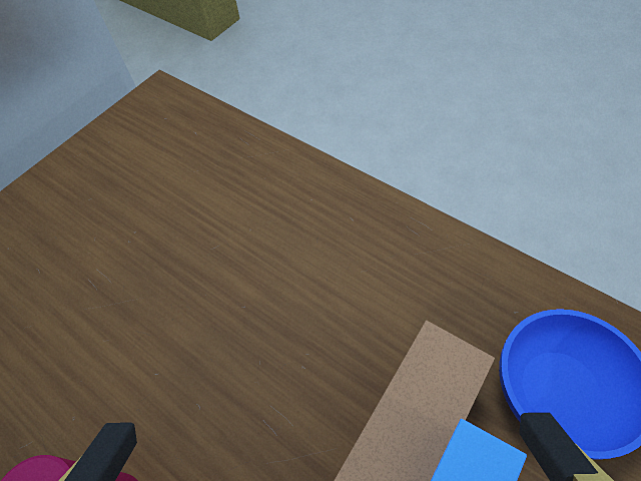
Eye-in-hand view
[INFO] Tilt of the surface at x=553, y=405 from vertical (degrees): 90
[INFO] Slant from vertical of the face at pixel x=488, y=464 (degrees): 80
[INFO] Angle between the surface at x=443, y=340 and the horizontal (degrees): 0
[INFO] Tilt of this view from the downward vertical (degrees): 32
